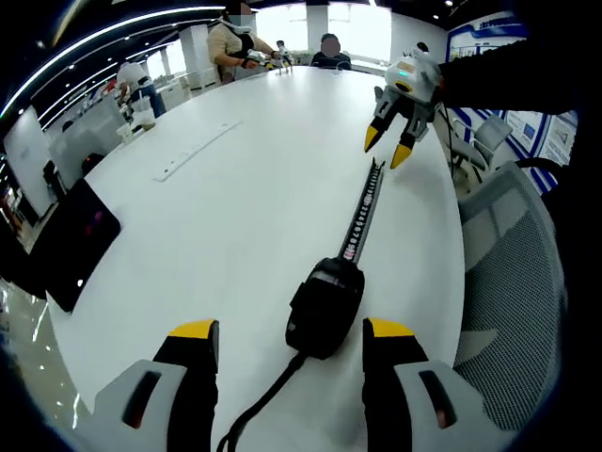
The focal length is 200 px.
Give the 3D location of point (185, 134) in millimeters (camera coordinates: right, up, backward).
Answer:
(-351, 301, -508)

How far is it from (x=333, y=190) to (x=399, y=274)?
16.9 cm

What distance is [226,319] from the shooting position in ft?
0.644

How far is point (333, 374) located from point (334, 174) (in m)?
0.310

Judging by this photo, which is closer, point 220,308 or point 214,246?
point 220,308

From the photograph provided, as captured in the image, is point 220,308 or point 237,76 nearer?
point 220,308

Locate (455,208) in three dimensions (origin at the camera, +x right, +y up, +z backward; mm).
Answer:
(311, 40, -296)

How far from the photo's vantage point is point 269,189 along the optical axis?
325mm

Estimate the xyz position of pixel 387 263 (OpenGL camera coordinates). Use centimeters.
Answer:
(11.9, -4.5, -24.0)

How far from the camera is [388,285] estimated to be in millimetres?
221

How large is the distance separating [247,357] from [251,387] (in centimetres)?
3.4

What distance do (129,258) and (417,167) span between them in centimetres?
59.4

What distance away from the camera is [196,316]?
0.196m

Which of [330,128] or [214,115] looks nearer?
[330,128]

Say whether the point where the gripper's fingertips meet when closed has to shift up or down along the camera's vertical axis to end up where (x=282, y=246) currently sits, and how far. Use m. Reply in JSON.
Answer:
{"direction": "up", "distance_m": 0.036}

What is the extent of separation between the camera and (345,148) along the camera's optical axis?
40.8 cm

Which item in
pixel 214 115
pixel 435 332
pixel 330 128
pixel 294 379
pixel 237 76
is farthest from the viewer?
pixel 237 76

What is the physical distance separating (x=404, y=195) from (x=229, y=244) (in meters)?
0.301

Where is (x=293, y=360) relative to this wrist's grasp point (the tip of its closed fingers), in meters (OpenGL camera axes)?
(-0.007, -0.069, -0.048)

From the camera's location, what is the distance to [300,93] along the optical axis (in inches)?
28.41

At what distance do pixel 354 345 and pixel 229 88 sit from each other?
127.1 cm

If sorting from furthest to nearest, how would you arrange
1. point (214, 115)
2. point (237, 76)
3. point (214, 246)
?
point (237, 76)
point (214, 115)
point (214, 246)

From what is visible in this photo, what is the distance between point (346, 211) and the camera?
11.56 inches

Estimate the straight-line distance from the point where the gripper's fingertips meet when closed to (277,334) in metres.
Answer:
0.091

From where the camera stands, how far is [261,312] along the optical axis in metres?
0.203

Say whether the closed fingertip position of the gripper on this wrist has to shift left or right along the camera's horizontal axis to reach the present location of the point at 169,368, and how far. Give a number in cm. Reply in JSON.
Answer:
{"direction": "left", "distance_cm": 5.5}

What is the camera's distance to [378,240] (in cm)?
26.1
